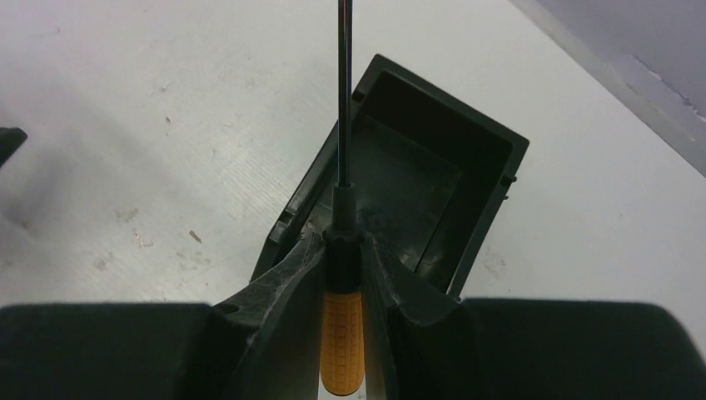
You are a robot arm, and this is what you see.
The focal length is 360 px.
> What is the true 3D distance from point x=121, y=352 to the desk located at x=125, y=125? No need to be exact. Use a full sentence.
Going straight from point x=121, y=352 to the desk located at x=125, y=125 covers 0.31 m.
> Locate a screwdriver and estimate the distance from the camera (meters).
x=343, y=204, 0.13 m
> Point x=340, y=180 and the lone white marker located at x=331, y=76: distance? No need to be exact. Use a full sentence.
I don't see a lone white marker.
